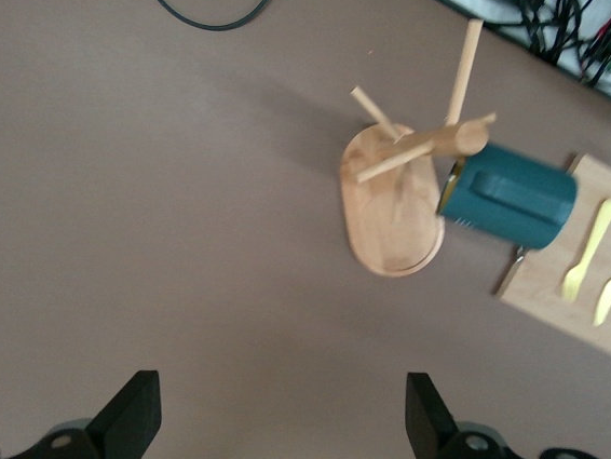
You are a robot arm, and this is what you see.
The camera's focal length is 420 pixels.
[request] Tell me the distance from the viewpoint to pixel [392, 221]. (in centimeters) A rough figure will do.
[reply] 60
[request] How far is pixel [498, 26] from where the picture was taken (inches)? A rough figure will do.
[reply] 23
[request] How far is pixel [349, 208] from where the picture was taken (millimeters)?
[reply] 596
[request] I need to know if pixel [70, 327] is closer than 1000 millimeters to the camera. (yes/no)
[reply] Yes.
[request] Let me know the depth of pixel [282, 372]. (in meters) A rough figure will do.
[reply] 0.64
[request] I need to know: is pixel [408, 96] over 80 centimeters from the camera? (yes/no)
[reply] No.
